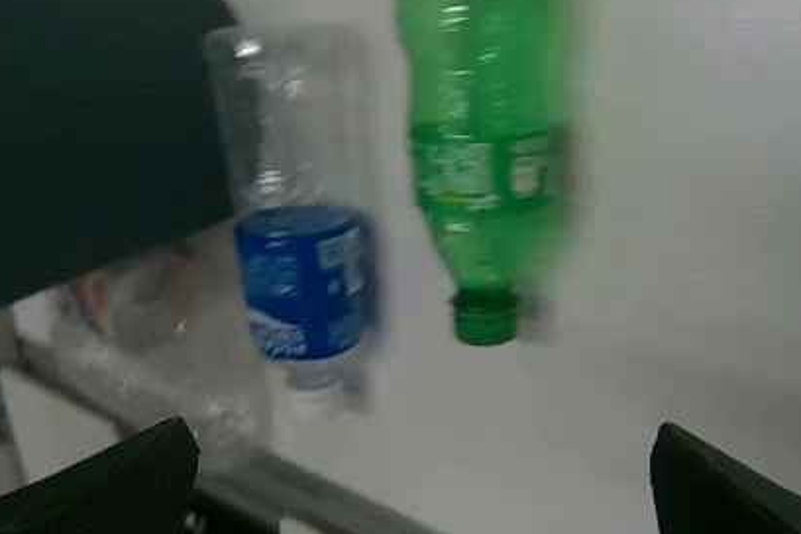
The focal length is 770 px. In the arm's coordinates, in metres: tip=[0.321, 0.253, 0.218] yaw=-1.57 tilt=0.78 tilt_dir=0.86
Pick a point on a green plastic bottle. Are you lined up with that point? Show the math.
Green plastic bottle: pixel (478, 12)
Going straight down, the gripper lands at: (746, 224)
Offset right in the picture: about -0.097 m
Offset up in the picture: about 0.074 m
Picture right, in the arm's axes = (cos(yaw), sin(yaw)) = (cos(-1.57), sin(-1.57)) = (0.001, -1.000)
Picture up, in the arm's axes = (-sin(yaw), cos(yaw)) = (1.000, 0.001)
Move = offset right * picture right + offset up * picture up = -0.097 * (0.001, -1.000) + 0.074 * (1.000, 0.001) = (0.074, 0.097) m
Goal = tip + move = (0.321, 0.253) + (0.074, 0.097) = (0.395, 0.350) m
Length of the move = sqrt(0.074^2 + 0.097^2) = 0.122 m
Lined up (within 0.02 m)? 0.122 >= 0.02, so no
